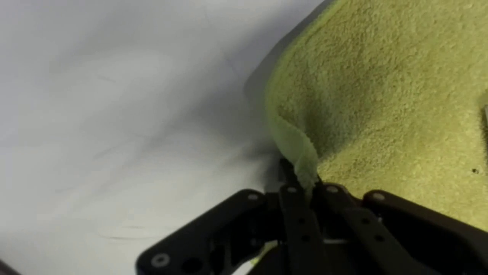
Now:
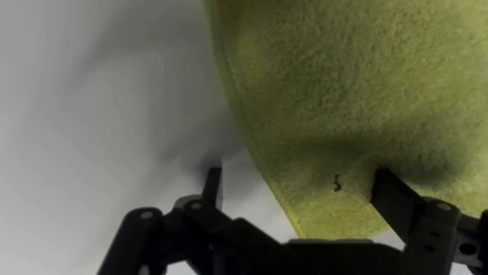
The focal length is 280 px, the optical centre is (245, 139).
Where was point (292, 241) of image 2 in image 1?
on the gripper
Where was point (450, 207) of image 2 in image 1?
on the gripper
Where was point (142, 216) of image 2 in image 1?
on the gripper
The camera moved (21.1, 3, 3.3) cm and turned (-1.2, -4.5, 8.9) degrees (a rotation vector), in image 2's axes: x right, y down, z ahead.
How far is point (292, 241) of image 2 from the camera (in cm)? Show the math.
Same point in image 1: it moves with the camera, so can't triangulate
Depth ≈ 9.8 cm
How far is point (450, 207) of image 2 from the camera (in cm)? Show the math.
Same point in image 1: it moves with the camera, so can't triangulate
Depth ≈ 11.4 cm
